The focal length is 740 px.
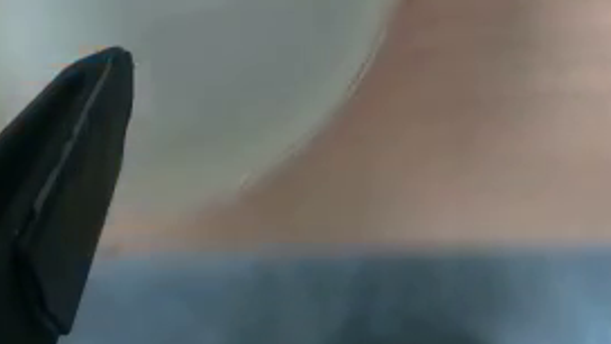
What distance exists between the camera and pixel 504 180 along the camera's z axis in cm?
17.2

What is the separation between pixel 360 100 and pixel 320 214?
31 millimetres

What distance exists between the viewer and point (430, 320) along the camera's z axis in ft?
3.124

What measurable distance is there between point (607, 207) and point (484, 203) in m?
0.028

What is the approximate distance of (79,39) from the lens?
0.205 metres

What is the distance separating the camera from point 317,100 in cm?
18.4

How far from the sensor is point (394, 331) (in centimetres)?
96.5

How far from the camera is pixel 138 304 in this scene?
106.2 cm

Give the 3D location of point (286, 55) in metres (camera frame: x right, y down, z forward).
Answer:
(-0.005, -0.030, 0.188)

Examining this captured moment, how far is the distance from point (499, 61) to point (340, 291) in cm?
83.1

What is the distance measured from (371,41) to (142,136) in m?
0.064

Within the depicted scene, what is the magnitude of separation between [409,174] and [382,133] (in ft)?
0.039

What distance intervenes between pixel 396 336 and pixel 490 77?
2.707 ft

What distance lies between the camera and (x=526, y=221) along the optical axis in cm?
16.9

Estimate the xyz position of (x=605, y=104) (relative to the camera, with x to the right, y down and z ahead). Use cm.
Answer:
(7.0, -1.6, 16.7)

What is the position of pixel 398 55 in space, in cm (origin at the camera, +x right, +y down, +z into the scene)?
(2.3, -2.9, 18.2)

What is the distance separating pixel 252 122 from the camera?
0.616 feet

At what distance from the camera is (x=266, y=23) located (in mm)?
190
